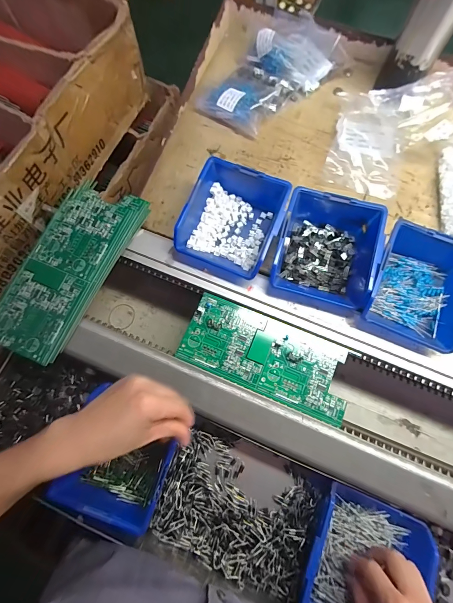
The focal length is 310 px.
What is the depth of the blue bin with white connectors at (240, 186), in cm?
40.9
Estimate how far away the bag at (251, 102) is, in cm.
47.8
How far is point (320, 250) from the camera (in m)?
0.365
